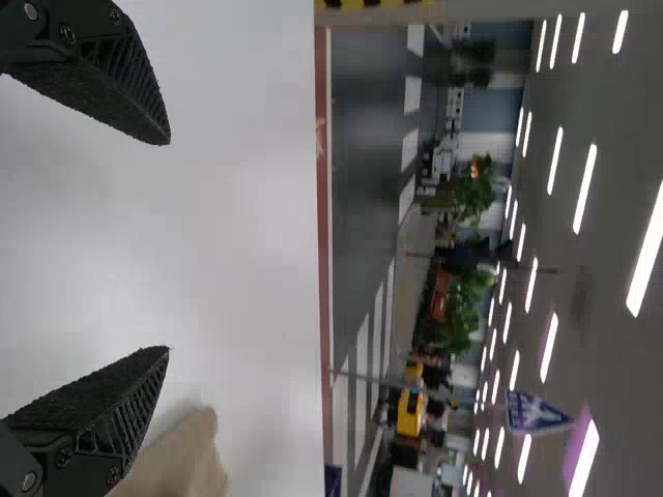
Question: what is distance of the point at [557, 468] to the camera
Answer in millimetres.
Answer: around 5373 millimetres

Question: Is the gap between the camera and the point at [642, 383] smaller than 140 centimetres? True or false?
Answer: false

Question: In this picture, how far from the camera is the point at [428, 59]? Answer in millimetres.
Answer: around 8369 millimetres

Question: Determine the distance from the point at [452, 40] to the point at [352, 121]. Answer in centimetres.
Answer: around 1174.6 centimetres

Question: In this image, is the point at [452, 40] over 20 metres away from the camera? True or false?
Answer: false

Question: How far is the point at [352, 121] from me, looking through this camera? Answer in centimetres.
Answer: around 368.9 centimetres

